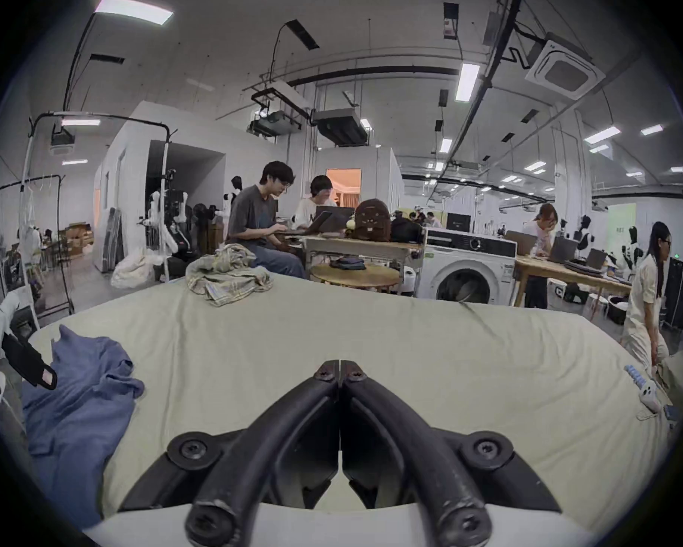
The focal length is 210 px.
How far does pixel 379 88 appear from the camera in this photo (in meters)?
4.377

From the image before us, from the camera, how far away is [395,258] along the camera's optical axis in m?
1.357

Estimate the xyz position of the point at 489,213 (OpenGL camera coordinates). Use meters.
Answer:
(5.297, 2.099, -6.212)

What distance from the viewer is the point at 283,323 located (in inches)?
21.35

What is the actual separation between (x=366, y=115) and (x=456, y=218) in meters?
4.623

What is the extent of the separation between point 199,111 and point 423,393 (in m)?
6.397

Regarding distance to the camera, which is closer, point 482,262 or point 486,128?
point 482,262

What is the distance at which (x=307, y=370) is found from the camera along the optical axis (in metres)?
0.374

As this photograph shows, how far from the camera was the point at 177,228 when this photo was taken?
2.227m

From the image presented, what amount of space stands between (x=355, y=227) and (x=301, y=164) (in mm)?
5218

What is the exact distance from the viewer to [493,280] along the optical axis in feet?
3.313

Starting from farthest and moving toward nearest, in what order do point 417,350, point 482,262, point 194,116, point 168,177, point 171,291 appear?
point 194,116 → point 168,177 → point 482,262 → point 171,291 → point 417,350

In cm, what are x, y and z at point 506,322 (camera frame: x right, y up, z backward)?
(56.0, -16.9, -56.8)

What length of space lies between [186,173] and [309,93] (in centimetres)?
401.0

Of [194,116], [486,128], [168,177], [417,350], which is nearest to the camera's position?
[417,350]

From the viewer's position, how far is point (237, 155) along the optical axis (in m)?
4.186

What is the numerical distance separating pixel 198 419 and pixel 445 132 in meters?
8.237

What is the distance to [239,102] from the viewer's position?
4081 millimetres

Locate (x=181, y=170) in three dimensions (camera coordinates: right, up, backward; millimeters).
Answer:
(-4294, 2751, -4170)

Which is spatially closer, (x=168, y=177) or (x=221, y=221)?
(x=168, y=177)

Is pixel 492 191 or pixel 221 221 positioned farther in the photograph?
pixel 492 191

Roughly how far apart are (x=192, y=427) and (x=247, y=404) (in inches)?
3.88

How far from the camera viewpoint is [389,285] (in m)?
1.421
